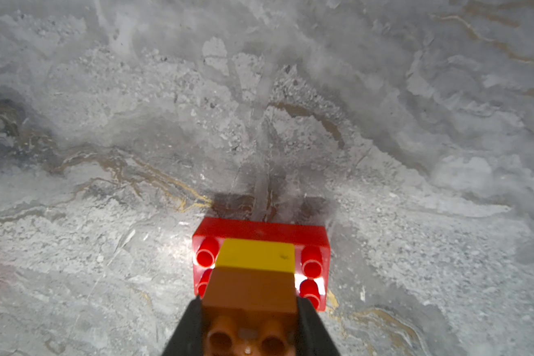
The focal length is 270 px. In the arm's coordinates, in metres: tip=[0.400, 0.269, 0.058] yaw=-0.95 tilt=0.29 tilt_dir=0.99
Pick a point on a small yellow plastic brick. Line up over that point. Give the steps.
Small yellow plastic brick: pixel (244, 253)
Spot straight below the gripper: (254, 315)
Gap right in the picture ≈ -0.007 m
Gap up in the picture ≈ 0.013 m
Picture right, in the arm's axes = (cos(yaw), sin(yaw)) = (cos(-0.95), sin(-0.95)) = (0.582, -0.813)
Picture up, in the arm's axes = (-sin(yaw), cos(yaw)) = (0.813, 0.582)
Move = gap right · picture right + gap up · picture up = -0.007 · (0.582, -0.813) + 0.013 · (0.813, 0.582) = (0.006, 0.013) m
Goal = tip + move = (0.400, 0.269) + (0.006, 0.013) = (0.406, 0.282) m
Distance to move = √(0.006² + 0.013²) = 0.014 m
Already lined up (within 0.02 m)? 0.014 < 0.02, so yes
